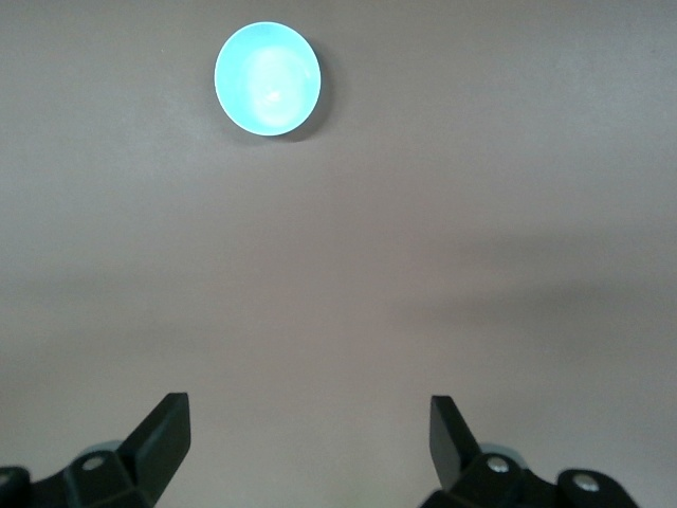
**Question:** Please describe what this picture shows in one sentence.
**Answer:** A light blue bowl rests on a plain greyish surface, with the two black fingers of a gripper visible at the bottom edge of the image.

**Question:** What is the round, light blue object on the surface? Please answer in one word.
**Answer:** Bowl

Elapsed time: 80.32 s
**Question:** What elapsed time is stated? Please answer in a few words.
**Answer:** 80.32 s

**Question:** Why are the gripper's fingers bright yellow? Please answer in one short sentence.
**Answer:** The gripper's fingers are black, not bright yellow.

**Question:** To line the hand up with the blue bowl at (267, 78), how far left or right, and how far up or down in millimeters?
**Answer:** 74 mm left and 232 mm up should do it.

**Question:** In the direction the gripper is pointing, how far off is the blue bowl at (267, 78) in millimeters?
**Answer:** 353 mm along the approach axis.

